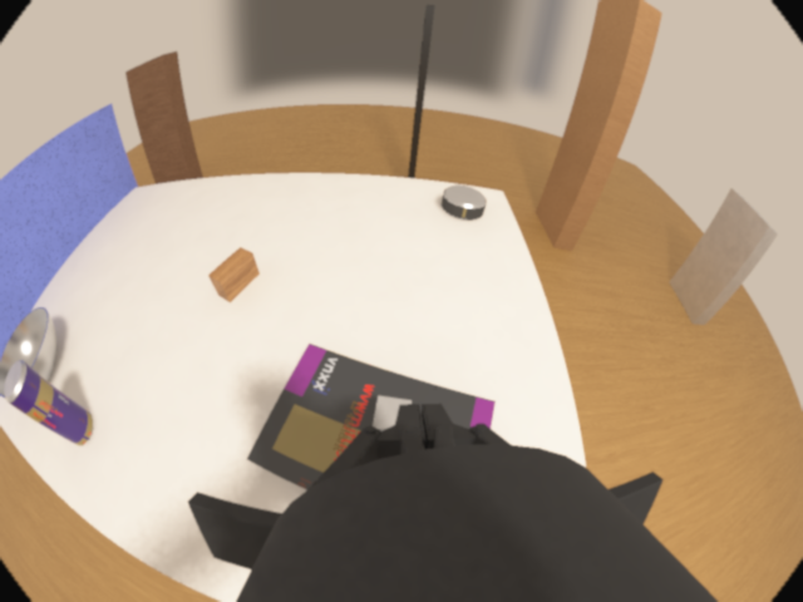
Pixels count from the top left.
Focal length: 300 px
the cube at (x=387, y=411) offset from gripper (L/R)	Left by 2.1 centimetres
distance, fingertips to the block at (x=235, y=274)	32.7 centimetres
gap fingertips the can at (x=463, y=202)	44.5 centimetres
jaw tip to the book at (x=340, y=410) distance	15.2 centimetres
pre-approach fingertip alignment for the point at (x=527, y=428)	Right by 12.8 centimetres, down by 8.9 centimetres
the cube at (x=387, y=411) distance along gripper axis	9.9 centimetres
